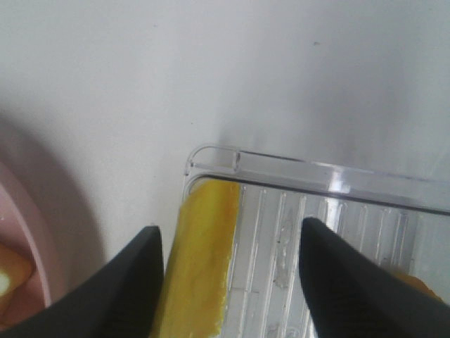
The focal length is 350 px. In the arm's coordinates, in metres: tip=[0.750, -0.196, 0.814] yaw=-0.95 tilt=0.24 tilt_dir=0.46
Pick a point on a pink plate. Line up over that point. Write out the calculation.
Pink plate: pixel (16, 232)
Spot straight below the gripper: (216, 196)
Error right in the picture ≈ -0.103 m
Error up in the picture ≈ -0.016 m
Picture right, in the arm's axes = (cos(yaw), sin(yaw)) = (cos(-0.95), sin(-0.95)) = (0.582, -0.813)
Picture up, in the arm's axes = (-sin(yaw), cos(yaw)) = (0.813, 0.582)
Move = error right × picture right + error up × picture up = -0.103 × (0.582, -0.813) + (-0.016) × (0.813, 0.582) = (-0.073, 0.074) m
Goal = tip + move = (0.750, -0.196) + (-0.073, 0.074) = (0.677, -0.122) m
Length of the move = √((-0.073)² + 0.074²) = 0.104 m
Lined up to begin with (within 0.02 m)? 0.104 ≥ 0.02, so no
